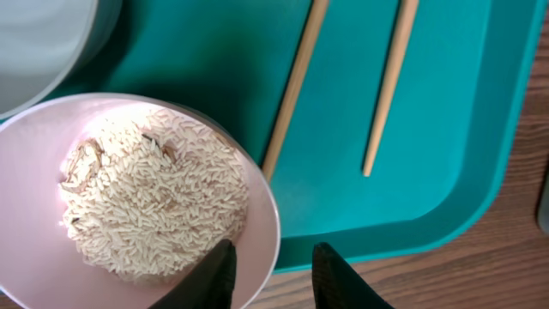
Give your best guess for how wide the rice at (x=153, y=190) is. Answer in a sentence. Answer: The rice at (x=153, y=190) measures 92 millimeters across.
